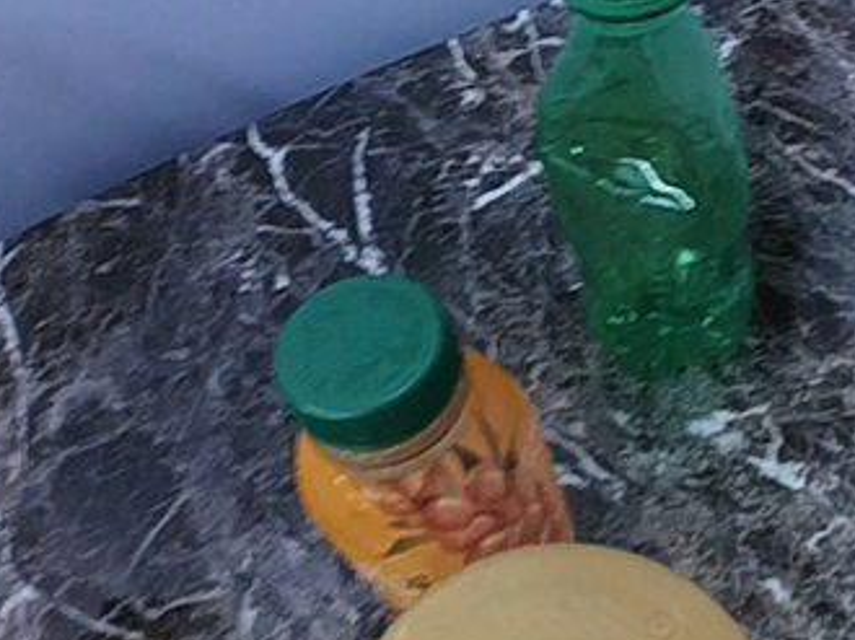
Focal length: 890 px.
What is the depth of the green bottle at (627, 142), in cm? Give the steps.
Real span ≈ 5.5 cm
Edge pixels: (545, 166), (737, 111)
Span in the image = √((737 - 545)² + (166 - 111)²) = 200 px
Distance from the camera = focal length × real span / span in the image = 890 × 5.5 / 200 = 24.5 cm
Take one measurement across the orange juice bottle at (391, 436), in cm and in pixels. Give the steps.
Real span ≈ 5.8 cm
Edge pixels: (297, 475), (518, 384)
Span in the image = √((518 - 297)² + (475 - 384)²) = 239 px
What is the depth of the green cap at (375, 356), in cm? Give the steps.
Real span ≈ 3.8 cm
Edge pixels: (290, 408), (446, 315)
Span in the image = √((446 - 290)² + (408 - 315)²) = 182 px
Distance from the camera = focal length × real span / span in the image = 890 × 3.8 / 182 = 18.6 cm
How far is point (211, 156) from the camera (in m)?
0.44
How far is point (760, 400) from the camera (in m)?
0.29
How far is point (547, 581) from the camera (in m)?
0.08
